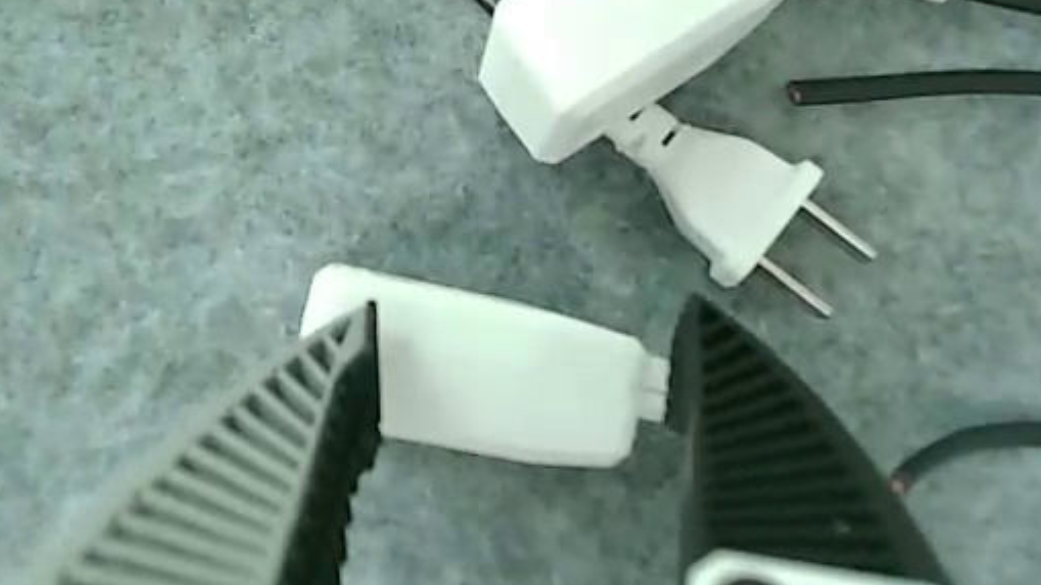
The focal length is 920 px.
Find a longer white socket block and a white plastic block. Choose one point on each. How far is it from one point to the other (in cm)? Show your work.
Longer white socket block: pixel (643, 17), depth ≈ 13.5 cm
White plastic block: pixel (489, 395), depth ≈ 13.0 cm
Gap across the image ≈ 5.9 cm
Depth gap = 13.5 - 13.0 = 0.5 cm
Total distance = sqrt(gap across the image^2 + depth gap^2) = sqrt(5.9^2 + 0.5^2) = 5.9 cm
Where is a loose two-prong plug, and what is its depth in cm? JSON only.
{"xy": [739, 207], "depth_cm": 15.5}
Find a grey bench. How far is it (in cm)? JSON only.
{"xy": [72, 48], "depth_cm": 15.5}
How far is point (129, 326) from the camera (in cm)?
15.0
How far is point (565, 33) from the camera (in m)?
0.133
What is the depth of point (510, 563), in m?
0.154
